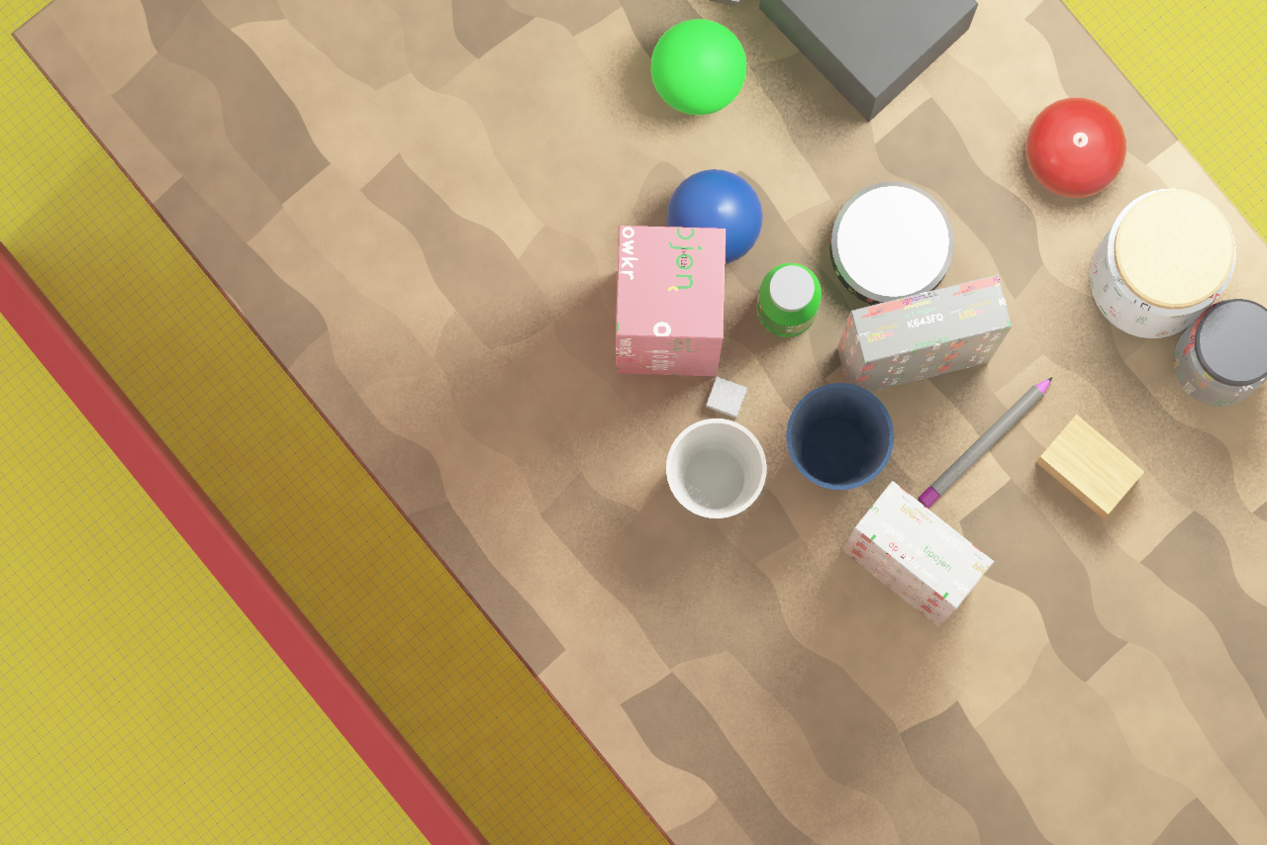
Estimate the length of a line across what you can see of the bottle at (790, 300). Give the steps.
Real span ≈ 4.1 cm
Opposite edges: (759, 292), (818, 307)
Span in pixels = √((818 - 759)² + (307 - 292)²) = 61 px
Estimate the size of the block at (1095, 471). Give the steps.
Real span ≈ 6.1 cm
Opposite edges: (1056, 438), (1124, 495)
Span in pixels = √((1124 - 1056)² + (495 - 438)²) = 89 px
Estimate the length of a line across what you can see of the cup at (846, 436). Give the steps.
Real span ≈ 7.4 cm
Opposite edges: (787, 436), (893, 436)
Span in pixels = 893 - 787 = 106 px
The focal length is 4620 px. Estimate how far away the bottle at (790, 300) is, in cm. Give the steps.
Distance = focal length × real span / span in pixels = 4620 × 4.1 / 61 = 310.5 cm
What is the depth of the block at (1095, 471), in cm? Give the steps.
Distance = focal length × real span / span in pixels = 4620 × 6.1 / 89 = 316.7 cm
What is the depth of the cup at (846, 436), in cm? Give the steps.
Distance = focal length × real span / span in pixels = 4620 × 7.4 / 106 = 322.5 cm
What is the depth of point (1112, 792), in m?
3.185
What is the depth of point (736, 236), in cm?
316.8
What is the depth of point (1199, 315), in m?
3.151
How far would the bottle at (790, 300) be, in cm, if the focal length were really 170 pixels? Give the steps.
Distance = focal length × real span / span in pixels = 170 × 4.1 / 61 = 11.4 cm
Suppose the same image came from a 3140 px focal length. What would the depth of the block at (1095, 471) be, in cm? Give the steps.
Distance = focal length × real span / span in pixels = 3140 × 6.1 / 89 = 215.2 cm
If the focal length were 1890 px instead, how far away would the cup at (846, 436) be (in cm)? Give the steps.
Distance = focal length × real span / span in pixels = 1890 × 7.4 / 106 = 131.9 cm
